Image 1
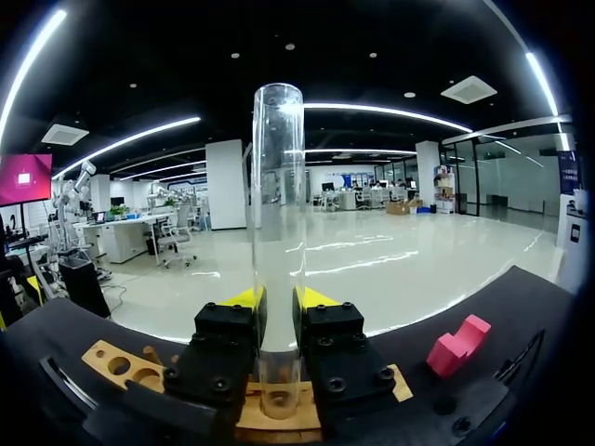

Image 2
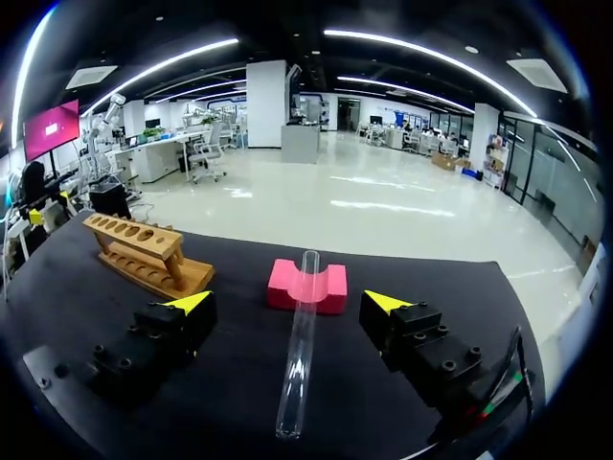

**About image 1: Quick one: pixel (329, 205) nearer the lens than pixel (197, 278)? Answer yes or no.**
no

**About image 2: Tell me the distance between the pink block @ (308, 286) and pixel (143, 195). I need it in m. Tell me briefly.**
About 3.26 m apart.

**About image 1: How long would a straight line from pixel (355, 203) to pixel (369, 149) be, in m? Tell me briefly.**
1.62 m

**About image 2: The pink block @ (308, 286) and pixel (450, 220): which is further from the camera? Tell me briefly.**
Farther: pixel (450, 220)

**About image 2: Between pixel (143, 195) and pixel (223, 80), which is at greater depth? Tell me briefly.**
My answer is pixel (223, 80).

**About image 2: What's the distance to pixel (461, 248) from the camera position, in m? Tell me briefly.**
I'd estimate 1.54 m.

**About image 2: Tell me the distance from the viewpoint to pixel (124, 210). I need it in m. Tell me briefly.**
Roughly 1.49 m from the viewpoint.

